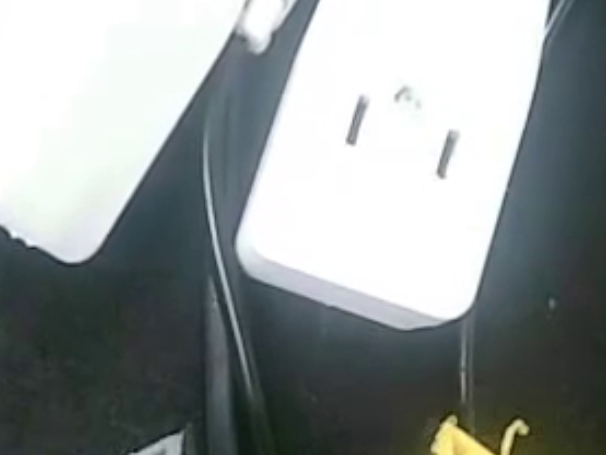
How far from the camera would you say point (252, 141) is? Measure in centimetres.
Roughly 14cm.
What's the camera's distance to point (270, 407)? Measure in centimetres.
Roughly 14cm.
Could you check which is nearer to the camera, point (276, 418) or point (64, 88)?
Point (64, 88).
Tell me the distance between the camera and point (25, 257). Measure in centimetres.
Roughly 14cm.
point (344, 272) further than 26cm from cam
No.
In this picture, how far from the camera is point (348, 57)? Measure in centimetres.
Roughly 13cm.
